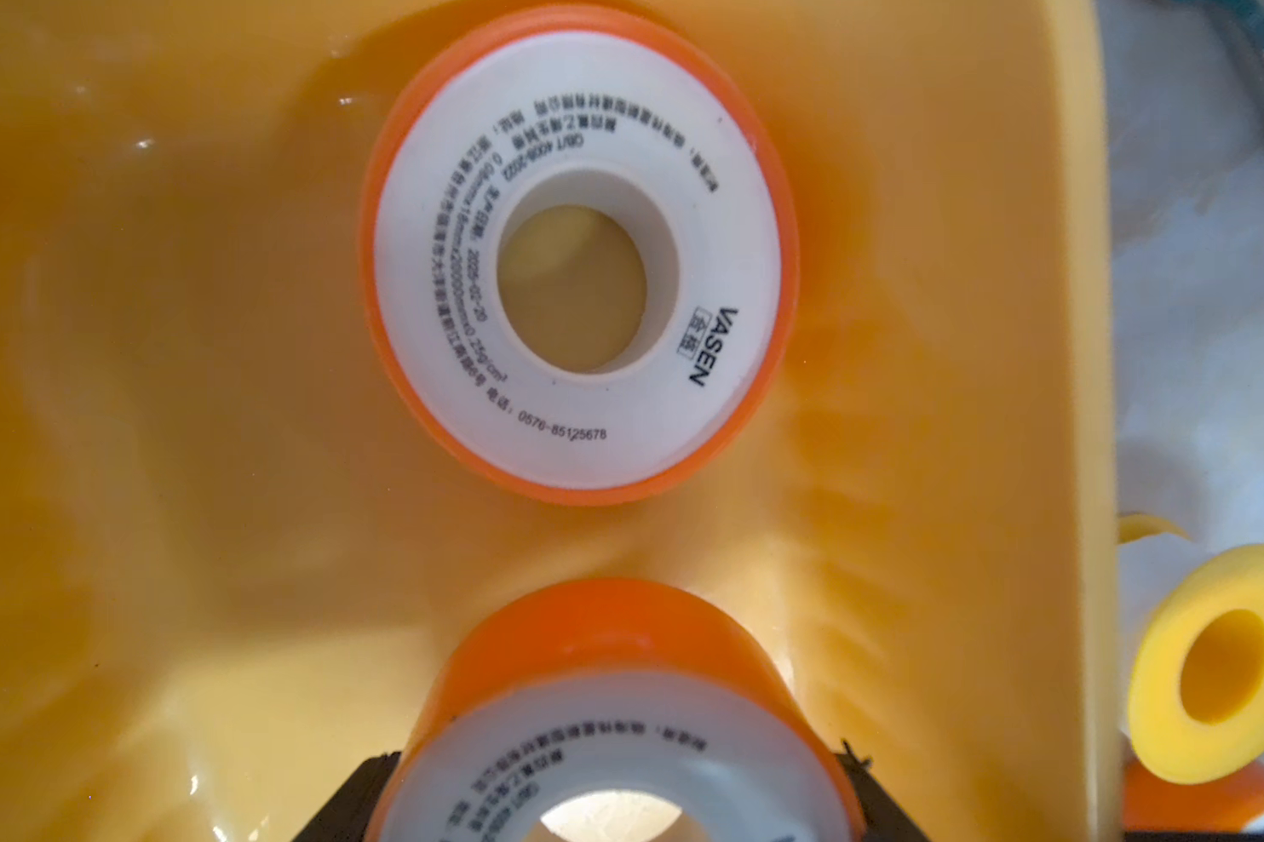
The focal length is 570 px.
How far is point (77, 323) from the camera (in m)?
0.10
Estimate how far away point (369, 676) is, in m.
0.12
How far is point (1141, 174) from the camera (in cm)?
13.0
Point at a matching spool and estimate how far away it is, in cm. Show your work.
Location: (1217, 615)
Opposite edges: (1221, 553), (1224, 776)
Apparent size = √((1224 - 1221)² + (776 - 553)²) = 223 px
Actual size ≈ 5.6 cm
Depth = focal length · actual size / apparent size = 570 · 5.6 / 223 = 14.3 cm
